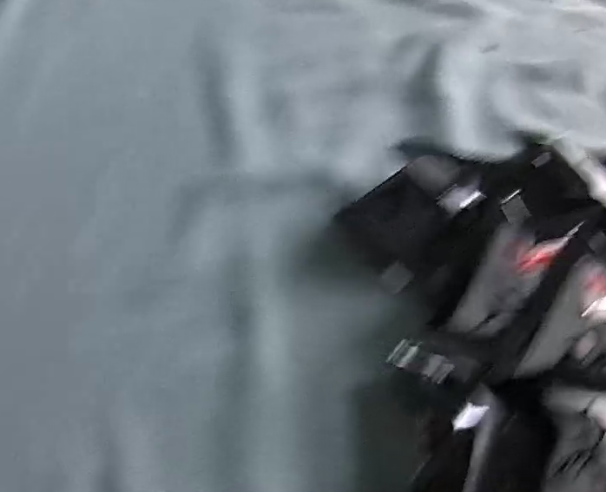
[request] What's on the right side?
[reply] It's a blurred cluster of black and grey parts with red spots, likely part of the gripper.
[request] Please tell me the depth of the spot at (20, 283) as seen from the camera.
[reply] 199 millimeters.
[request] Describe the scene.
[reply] A blurry view shows wrinkled, pale grey-green fabric filling most of the frame. On the right are dark and grey parts with small shiny pieces and touches of red, which look mechanical.
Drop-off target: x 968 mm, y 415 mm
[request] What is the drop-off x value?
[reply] 968 mm
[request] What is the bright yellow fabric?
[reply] The fabric isn't yellow; it's a pale grey-green, wrinkled sheet or cloth.
